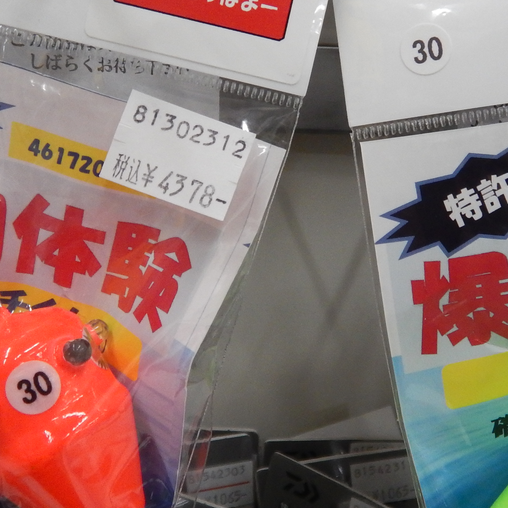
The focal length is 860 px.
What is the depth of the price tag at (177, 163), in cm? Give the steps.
Endpoints: (115, 132), (239, 178)
Actual size ~ 2.3 cm
Size in the image = sqrt((239 - 115)**2 + (178 - 132)**2) = 132 px
Distance from the camera = focal length * actual size / size in the image = 860 * 2.3 / 132 = 15.0 cm
